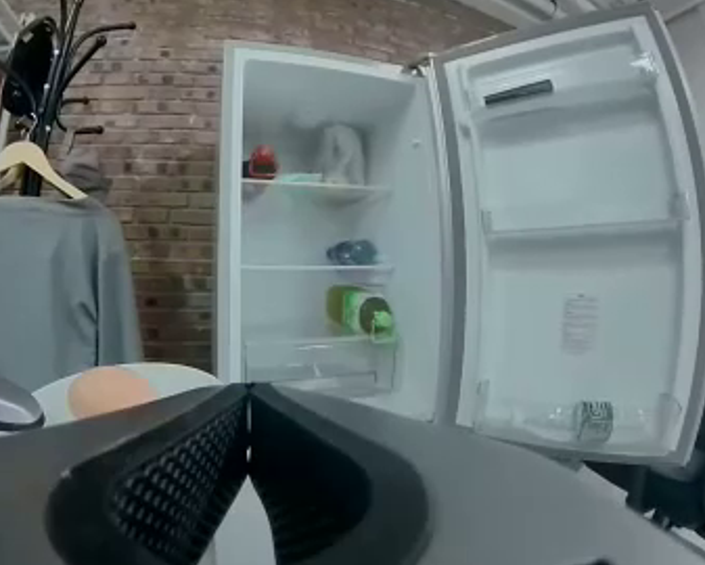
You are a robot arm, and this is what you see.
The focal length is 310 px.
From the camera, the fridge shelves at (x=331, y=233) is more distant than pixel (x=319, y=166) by 144mm.
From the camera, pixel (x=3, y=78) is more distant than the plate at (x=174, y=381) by 378mm.
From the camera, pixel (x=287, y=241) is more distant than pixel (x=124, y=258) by 459mm.
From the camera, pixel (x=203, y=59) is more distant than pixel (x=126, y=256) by 414mm.
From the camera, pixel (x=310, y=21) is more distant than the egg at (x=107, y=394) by 973mm.
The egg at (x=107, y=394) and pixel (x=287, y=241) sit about 858mm from each other.
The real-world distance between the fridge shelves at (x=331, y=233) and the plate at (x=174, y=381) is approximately 889mm.
